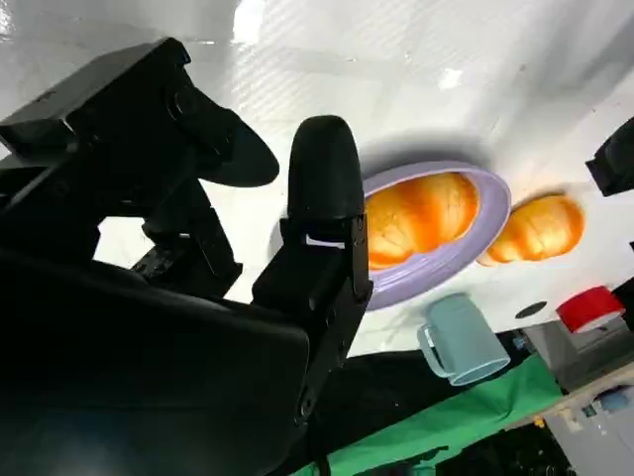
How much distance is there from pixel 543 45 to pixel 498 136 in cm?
6.5

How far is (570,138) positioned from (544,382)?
98.4 cm

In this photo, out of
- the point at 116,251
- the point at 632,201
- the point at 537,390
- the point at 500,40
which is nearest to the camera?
the point at 500,40

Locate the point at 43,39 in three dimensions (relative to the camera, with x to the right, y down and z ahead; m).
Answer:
(-0.109, -0.081, 0.153)

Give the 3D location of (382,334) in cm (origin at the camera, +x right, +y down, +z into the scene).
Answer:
(9.0, 12.7, 53.3)

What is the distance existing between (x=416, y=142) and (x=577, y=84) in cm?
11.7

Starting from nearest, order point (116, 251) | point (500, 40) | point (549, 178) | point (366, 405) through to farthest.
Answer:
point (500, 40)
point (116, 251)
point (549, 178)
point (366, 405)

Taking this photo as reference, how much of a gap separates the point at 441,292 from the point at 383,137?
286 millimetres

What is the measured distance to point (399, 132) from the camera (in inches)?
9.72

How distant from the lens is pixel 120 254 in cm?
26.1

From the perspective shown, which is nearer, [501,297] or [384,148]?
[384,148]

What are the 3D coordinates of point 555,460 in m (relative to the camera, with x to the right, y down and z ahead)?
(1.881, 1.730, 3.035)

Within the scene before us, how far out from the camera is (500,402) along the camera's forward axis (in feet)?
3.268

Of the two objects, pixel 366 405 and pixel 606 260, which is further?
pixel 366 405

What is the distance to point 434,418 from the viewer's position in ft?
3.013

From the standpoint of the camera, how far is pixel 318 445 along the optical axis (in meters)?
0.724

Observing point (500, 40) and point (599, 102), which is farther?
point (599, 102)

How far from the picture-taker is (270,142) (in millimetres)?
223

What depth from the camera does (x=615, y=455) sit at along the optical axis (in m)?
2.093

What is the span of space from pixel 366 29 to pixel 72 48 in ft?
0.426

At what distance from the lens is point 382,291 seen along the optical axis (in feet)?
1.282

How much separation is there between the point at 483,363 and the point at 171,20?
0.438 metres

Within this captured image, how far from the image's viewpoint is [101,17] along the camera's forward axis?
152 mm
